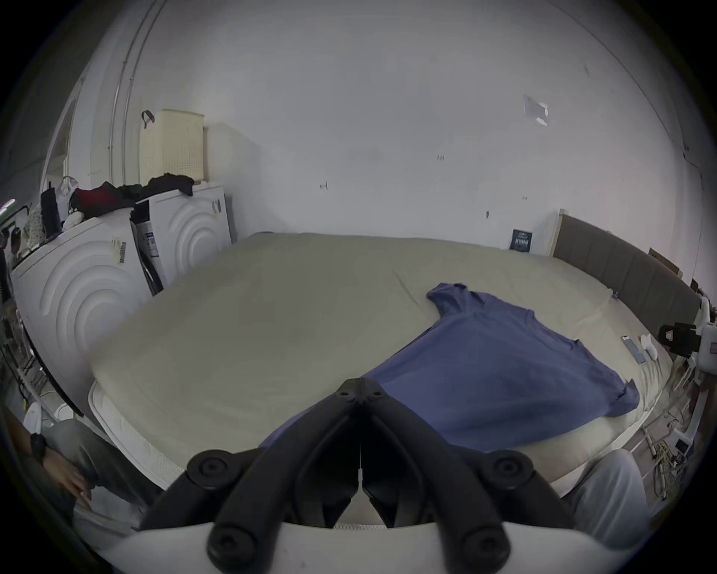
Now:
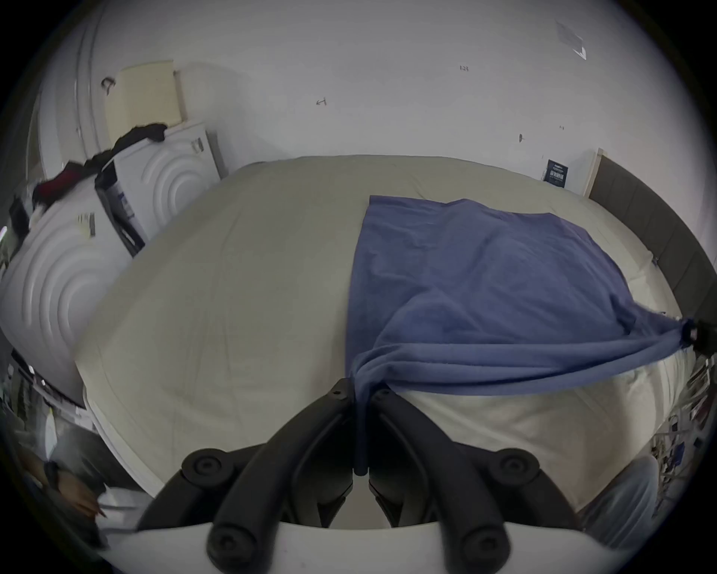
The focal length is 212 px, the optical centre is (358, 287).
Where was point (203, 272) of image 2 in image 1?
[235, 320]
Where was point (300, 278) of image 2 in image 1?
[311, 330]
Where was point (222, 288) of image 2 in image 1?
[253, 332]
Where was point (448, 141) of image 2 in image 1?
[425, 222]
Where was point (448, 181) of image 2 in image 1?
[420, 261]
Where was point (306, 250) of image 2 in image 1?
[314, 313]
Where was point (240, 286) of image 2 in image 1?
[268, 332]
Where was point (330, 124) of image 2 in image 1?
[329, 206]
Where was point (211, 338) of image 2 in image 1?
[248, 363]
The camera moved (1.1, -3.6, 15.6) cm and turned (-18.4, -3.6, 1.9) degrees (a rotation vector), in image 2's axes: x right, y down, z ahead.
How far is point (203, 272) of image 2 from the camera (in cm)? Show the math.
Same point in image 1: (235, 320)
Lens distortion: too large to triangulate
Depth by eye ≈ 31.2 cm
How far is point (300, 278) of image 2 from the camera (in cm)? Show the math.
Same point in image 1: (311, 330)
Lens distortion: small
Without the rotation = (311, 330) rotated by (18.4, 3.6, -1.9) degrees = (326, 262)
Shift in x = 326 - 300 = 26 px
Pixels from centre = 326 - 358 = -32 px
Depth = (focal length × move right - pixels from centre × move ahead) / shift = (212 × 1.1 - (-32) × 15.6) / 26 = (233.2 - (-499.2)) / 26 = 732.4 / 26 = 28.2 cm
